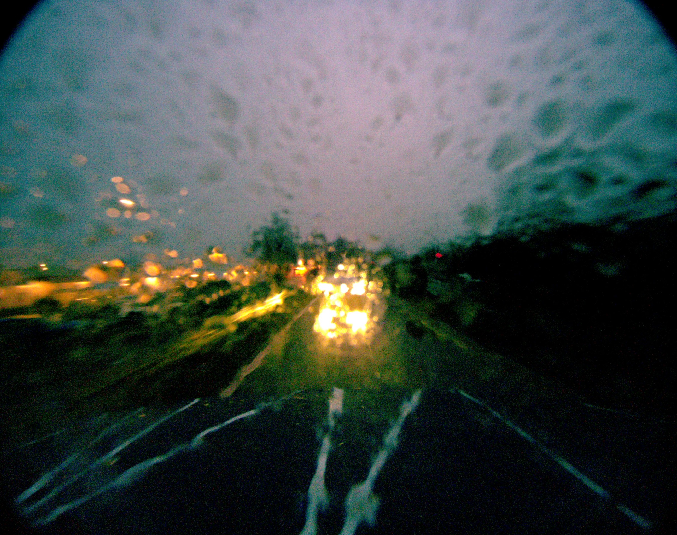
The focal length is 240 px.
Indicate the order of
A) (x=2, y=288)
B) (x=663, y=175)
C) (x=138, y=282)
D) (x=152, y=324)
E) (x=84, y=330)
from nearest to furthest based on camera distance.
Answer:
1. (x=663, y=175)
2. (x=84, y=330)
3. (x=152, y=324)
4. (x=2, y=288)
5. (x=138, y=282)

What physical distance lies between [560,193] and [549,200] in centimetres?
18

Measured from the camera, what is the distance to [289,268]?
63.5ft

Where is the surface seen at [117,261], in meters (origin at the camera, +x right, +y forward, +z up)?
(-59.81, 63.86, 2.38)

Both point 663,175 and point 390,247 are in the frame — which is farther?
point 390,247

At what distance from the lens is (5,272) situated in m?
24.6

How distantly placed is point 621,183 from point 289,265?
1769 cm

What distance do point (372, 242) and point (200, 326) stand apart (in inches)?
2019

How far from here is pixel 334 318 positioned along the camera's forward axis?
1105cm

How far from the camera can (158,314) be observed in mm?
18675

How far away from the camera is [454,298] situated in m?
6.78

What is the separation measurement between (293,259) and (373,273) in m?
35.8

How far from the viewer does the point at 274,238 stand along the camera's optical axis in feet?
60.9

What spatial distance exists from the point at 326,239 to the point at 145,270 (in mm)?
33112

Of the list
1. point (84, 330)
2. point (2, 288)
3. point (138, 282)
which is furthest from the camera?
point (138, 282)

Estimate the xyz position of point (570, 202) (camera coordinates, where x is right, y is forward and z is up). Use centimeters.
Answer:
(306, 316, 89)

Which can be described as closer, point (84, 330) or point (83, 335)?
point (83, 335)

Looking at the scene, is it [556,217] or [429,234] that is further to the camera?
[429,234]

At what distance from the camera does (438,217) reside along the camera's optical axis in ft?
98.7

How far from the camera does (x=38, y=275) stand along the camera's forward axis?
88.3ft

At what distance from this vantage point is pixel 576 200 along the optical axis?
9.93 ft

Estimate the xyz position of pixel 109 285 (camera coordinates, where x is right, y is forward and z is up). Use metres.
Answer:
(-34.62, 35.67, -2.33)

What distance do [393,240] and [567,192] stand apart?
16415 mm
